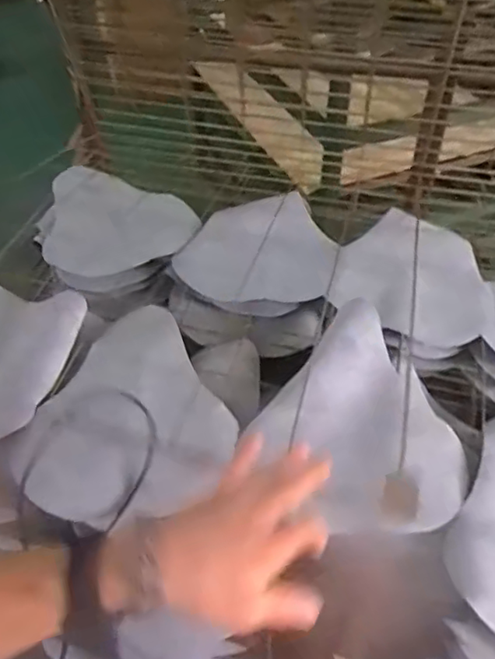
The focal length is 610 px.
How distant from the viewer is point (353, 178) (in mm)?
1091

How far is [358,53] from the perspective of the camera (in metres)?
0.917

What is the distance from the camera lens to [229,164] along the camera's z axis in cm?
112.5

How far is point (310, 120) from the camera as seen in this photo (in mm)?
1031

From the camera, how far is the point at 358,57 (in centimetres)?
92.5

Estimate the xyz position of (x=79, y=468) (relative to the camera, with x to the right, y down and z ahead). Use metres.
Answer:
(-0.174, 0.144, 0.623)

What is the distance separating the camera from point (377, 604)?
0.756 metres

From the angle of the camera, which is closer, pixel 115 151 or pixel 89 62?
pixel 89 62

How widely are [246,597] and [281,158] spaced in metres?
0.849

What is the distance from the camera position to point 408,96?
954 millimetres

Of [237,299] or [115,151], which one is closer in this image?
[237,299]

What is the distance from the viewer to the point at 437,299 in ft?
2.656

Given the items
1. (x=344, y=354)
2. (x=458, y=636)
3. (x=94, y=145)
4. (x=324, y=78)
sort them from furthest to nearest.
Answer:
(x=94, y=145) > (x=324, y=78) > (x=344, y=354) > (x=458, y=636)

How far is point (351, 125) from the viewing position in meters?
1.018

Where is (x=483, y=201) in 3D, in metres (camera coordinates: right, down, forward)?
(0.402, -0.220, 1.044)

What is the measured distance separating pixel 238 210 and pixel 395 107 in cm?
30.4

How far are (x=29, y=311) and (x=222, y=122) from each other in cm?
51.2

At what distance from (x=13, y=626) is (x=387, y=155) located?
90.8 cm

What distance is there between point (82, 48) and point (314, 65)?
15.38 inches

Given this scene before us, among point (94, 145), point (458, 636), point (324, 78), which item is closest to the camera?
point (458, 636)

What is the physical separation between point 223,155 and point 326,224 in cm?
23.8

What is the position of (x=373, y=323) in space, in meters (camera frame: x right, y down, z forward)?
(0.155, -0.008, 0.755)
